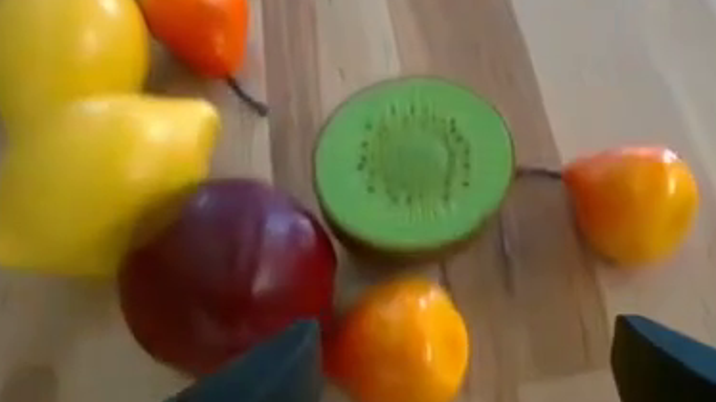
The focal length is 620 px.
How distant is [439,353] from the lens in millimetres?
137

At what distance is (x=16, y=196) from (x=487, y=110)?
0.375ft

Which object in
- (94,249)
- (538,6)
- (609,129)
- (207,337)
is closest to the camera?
(207,337)

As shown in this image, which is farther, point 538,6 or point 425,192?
point 538,6

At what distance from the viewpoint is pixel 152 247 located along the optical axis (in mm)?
136

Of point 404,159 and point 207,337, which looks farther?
point 404,159

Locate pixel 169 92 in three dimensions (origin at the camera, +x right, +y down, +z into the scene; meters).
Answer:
(-0.060, -0.034, 0.207)

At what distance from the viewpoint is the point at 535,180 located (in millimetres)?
185

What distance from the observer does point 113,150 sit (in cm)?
15.3

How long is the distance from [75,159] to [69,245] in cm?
2.0

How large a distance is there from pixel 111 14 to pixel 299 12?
2.55 inches

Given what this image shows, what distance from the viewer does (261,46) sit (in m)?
0.216

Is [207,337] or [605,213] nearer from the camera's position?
[207,337]

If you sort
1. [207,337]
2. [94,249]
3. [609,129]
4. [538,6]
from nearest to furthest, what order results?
[207,337] → [94,249] → [609,129] → [538,6]

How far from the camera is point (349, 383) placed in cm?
14.0

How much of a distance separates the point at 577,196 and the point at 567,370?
1.88 inches

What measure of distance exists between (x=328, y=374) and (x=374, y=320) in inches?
0.85

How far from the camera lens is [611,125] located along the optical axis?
0.193m

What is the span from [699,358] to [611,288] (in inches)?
3.54

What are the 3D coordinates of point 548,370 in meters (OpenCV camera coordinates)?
(0.050, 0.044, 0.156)

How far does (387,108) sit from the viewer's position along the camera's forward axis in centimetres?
16.1

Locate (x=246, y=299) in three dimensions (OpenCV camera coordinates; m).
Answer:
(-0.022, 0.020, 0.128)

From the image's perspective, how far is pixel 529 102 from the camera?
0.200m
